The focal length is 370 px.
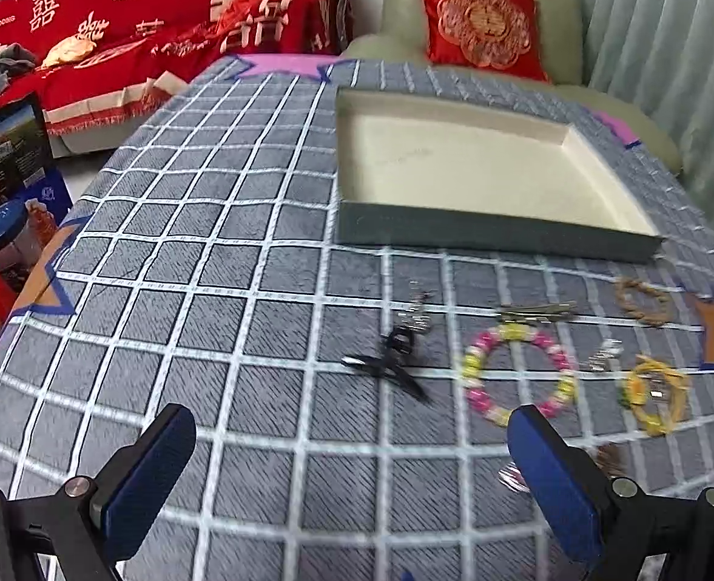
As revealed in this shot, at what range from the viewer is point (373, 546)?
134 millimetres

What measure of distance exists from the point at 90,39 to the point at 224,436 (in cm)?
185.4

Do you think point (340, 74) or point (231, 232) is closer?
point (231, 232)

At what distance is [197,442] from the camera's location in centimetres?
15.6

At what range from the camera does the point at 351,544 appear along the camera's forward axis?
0.134 metres

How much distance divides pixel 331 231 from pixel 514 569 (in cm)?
22.9

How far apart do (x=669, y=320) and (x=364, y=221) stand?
26.4 centimetres

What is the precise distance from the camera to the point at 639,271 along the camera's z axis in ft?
0.867

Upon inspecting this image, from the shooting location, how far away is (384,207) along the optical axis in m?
0.223

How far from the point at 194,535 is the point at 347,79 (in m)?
0.523

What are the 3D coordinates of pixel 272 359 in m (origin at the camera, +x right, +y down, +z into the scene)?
(-0.044, 0.036, 0.189)

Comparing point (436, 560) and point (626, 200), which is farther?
point (626, 200)

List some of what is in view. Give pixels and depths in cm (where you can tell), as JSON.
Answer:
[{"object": "yellow flower bracelet", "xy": [653, 394]}, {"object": "empty grey tray", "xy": [491, 233], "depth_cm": 24.1}, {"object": "black hair clip", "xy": [388, 361], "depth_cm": 18.4}, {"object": "silver clip", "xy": [537, 312], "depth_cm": 21.9}, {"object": "braided rope bracelet", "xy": [643, 300]}, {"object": "red sofa", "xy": [151, 6], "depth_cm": 106.4}]

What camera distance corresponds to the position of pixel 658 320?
227 millimetres

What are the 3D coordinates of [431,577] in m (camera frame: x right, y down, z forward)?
(0.033, 0.124, 0.125)

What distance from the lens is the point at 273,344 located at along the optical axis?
0.195m

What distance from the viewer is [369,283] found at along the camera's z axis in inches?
8.92
